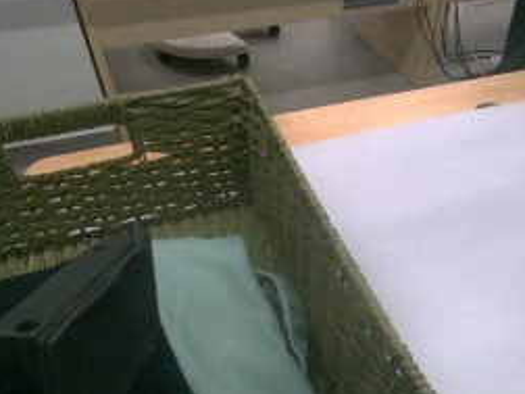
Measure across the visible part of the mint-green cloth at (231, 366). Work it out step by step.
Physical size ≈ 5.2 cm
Opposite edges: (190, 387), (284, 341)
Size in the image = √((284 − 190)² + (387 − 341)²) = 105 px
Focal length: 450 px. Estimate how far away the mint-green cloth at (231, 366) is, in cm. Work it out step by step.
Depth = focal length × physical size ÷ size in the image = 450 × 5.2 ÷ 105 = 22.3 cm
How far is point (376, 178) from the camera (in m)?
0.441
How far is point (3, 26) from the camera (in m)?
1.155
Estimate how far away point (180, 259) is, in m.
0.265
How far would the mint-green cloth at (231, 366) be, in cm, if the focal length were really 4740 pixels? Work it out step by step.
Depth = focal length × physical size ÷ size in the image = 4740 × 5.2 ÷ 105 = 234.7 cm
